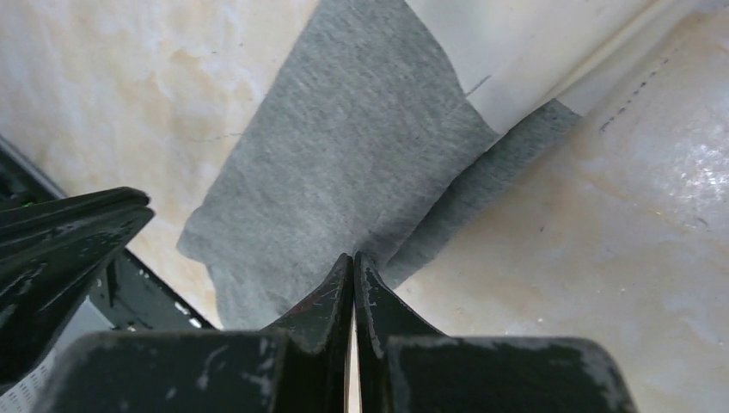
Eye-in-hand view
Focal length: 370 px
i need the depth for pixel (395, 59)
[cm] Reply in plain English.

The camera is separated from pixel (395, 59) by 11.5 centimeters.

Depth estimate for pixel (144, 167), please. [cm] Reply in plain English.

Looking through the camera, pixel (144, 167) is about 23.4 centimeters away.

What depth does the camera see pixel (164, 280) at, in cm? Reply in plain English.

Pixel (164, 280) is at a depth of 28.4 centimeters.

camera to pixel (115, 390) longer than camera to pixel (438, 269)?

Nope.

